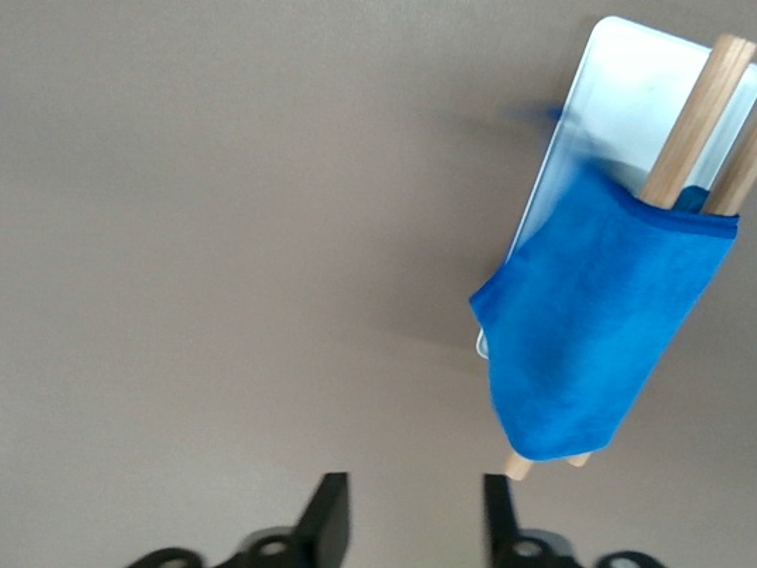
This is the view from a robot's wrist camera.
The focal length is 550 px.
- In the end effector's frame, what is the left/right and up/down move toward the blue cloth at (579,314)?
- right by 7.5 centimetres, up by 5.5 centimetres
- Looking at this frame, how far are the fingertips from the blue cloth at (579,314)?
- 14.5 centimetres
